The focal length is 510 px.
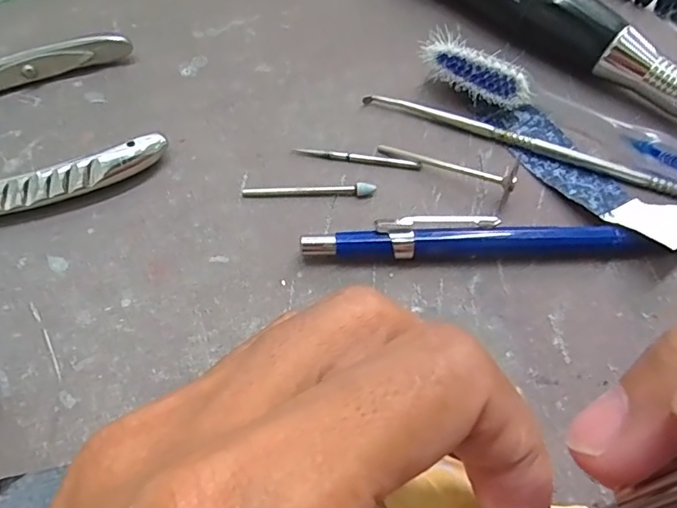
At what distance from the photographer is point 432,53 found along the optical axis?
0.574ft

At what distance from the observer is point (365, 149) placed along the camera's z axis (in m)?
0.173

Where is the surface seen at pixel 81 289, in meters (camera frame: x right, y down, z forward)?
(-0.074, 0.010, 0.146)

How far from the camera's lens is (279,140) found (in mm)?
174

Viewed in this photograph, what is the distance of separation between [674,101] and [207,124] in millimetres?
162

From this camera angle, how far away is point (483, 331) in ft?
0.476

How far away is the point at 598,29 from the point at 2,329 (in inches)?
8.30

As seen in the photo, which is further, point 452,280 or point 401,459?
point 452,280

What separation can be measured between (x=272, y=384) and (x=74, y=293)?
0.288 feet

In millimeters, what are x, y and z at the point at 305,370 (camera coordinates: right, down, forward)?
(-6, 21, 89)

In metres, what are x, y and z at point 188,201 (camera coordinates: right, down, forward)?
(-0.048, -0.017, 0.161)

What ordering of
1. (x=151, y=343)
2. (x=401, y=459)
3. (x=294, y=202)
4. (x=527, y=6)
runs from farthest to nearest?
(x=527, y=6)
(x=294, y=202)
(x=151, y=343)
(x=401, y=459)

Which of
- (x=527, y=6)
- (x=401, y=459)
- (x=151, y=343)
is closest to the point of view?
(x=401, y=459)

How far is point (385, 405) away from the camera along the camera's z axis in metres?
0.070

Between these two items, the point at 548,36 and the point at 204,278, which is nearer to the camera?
the point at 204,278

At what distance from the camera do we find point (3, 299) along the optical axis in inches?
5.63

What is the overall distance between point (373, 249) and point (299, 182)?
0.037 meters

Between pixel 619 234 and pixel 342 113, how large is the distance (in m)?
0.098

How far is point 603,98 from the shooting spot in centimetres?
19.1

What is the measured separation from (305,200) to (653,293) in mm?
110

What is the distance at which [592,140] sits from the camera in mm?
180

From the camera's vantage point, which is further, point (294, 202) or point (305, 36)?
point (305, 36)

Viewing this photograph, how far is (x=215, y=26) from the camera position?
0.653 feet
